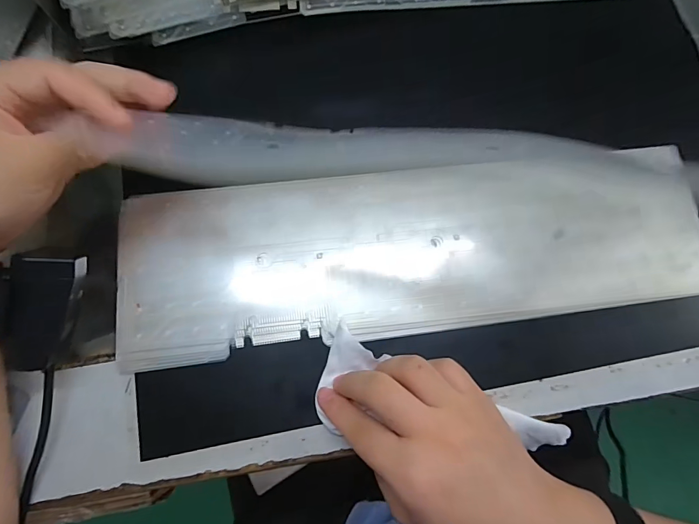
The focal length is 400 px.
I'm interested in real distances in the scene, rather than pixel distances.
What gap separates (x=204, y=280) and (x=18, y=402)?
141 mm

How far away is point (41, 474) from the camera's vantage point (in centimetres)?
25.4

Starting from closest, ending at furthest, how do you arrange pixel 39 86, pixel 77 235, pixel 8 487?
pixel 39 86
pixel 8 487
pixel 77 235

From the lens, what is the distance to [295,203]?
28.9cm

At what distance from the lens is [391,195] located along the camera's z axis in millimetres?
292

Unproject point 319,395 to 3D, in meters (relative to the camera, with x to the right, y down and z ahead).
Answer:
(-0.020, 0.088, 0.261)

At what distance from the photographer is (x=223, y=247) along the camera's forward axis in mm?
283

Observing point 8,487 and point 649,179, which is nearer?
point 8,487

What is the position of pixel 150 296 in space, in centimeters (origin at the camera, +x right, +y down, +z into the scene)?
(-14.0, 2.4, 27.7)

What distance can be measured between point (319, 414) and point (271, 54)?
0.321 m

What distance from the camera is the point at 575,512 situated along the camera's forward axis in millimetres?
217

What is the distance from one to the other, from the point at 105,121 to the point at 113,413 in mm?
187

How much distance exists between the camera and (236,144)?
9.07 inches

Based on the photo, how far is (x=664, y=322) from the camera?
0.916 ft

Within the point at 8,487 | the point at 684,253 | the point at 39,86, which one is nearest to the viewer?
the point at 39,86

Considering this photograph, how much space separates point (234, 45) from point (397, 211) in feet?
0.726

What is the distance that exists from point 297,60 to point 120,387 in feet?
1.054

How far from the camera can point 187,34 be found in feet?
1.051

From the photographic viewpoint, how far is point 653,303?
27.9 centimetres

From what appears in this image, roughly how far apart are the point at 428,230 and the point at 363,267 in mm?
55

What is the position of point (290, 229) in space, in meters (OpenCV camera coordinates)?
(-0.042, -0.023, 0.287)

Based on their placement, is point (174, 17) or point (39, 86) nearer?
point (39, 86)

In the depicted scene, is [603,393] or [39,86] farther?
[603,393]
